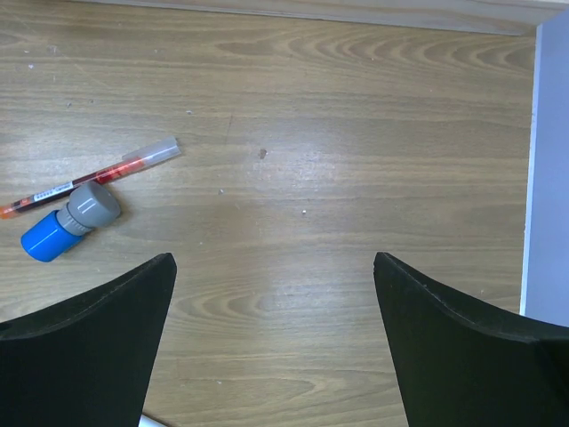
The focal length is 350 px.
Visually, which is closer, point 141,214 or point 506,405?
point 506,405

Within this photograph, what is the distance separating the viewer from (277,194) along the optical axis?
0.29 meters

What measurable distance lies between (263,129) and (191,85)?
2.61 inches

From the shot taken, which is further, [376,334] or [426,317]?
[376,334]

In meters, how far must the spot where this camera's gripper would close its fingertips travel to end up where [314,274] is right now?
0.16

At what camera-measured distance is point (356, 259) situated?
30.3 cm

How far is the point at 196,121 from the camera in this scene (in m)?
0.28

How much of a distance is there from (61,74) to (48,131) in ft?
0.15

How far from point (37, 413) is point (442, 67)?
0.34 m

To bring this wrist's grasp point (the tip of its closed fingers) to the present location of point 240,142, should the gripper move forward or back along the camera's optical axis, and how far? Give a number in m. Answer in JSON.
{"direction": "forward", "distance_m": 0.136}

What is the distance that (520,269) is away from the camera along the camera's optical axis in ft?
1.06

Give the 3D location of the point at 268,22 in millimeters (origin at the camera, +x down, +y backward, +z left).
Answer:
(-157, -282, 15)

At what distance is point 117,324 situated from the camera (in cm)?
10.0

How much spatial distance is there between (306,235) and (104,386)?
0.22m

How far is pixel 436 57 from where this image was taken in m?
0.30

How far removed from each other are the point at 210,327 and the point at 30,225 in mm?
162

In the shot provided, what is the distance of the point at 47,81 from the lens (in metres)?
0.26

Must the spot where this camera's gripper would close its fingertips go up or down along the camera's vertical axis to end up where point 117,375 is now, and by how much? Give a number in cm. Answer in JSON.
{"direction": "down", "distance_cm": 2.7}

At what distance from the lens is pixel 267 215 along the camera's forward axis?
11.47 inches

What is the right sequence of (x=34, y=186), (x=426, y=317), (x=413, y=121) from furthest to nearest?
(x=413, y=121)
(x=34, y=186)
(x=426, y=317)

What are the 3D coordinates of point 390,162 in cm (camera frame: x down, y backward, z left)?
(-4.6, -30.2, -9.0)

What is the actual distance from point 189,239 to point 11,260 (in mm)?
137

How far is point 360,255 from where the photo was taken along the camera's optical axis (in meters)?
0.30

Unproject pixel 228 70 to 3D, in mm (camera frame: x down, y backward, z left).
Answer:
(-117, -280, 47)

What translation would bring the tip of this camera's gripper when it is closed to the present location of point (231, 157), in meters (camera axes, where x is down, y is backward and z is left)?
(-0.067, -0.136, 0.039)

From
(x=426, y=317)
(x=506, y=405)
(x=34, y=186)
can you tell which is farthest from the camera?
(x=34, y=186)
